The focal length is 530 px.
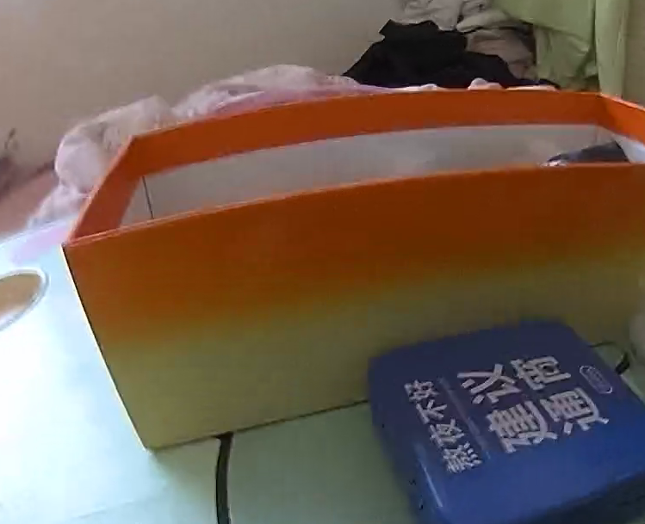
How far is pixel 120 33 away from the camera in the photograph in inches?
46.58

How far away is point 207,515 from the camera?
0.123m

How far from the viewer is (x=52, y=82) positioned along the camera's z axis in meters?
1.175

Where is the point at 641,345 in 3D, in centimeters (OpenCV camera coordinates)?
(10.3, 2.3, 14.8)

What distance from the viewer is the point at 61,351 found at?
0.671ft

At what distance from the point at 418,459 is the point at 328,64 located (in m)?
1.385

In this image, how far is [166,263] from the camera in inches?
4.70

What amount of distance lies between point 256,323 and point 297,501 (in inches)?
1.82

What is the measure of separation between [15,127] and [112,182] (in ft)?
4.230

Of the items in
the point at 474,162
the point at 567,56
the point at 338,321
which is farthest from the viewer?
the point at 567,56

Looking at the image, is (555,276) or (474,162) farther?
(474,162)

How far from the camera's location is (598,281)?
0.149 m

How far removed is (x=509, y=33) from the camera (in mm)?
1234

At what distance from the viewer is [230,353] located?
0.437 ft

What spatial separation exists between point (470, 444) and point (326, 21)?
139.0 centimetres

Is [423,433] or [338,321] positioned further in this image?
[338,321]

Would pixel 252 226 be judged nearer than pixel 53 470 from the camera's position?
Yes

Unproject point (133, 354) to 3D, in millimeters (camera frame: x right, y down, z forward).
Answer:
(-49, 22, 129)

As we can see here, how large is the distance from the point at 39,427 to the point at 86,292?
0.078m

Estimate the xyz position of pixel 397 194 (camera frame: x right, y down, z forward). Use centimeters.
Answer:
(1.7, -1.6, 12.2)

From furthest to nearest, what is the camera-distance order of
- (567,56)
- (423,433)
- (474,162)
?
(567,56) → (474,162) → (423,433)

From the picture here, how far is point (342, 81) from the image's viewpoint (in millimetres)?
990

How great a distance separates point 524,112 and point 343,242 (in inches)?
7.19
